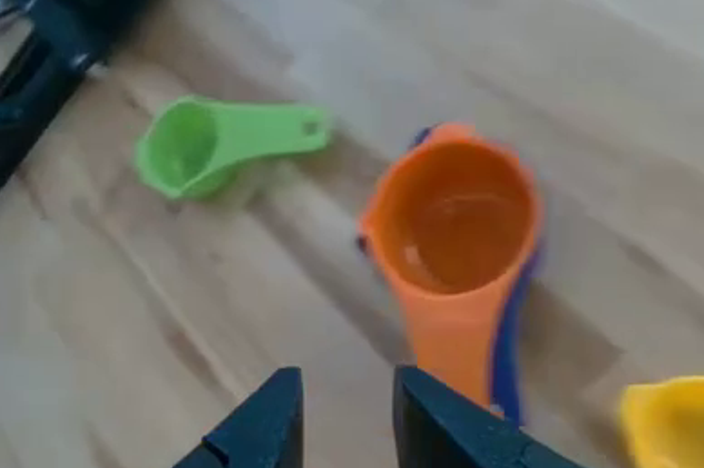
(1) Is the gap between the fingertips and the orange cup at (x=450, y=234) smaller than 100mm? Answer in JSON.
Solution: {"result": false}
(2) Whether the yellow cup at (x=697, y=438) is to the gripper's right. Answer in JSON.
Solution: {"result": true}
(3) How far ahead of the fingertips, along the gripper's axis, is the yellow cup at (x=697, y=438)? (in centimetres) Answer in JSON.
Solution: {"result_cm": 12.0}
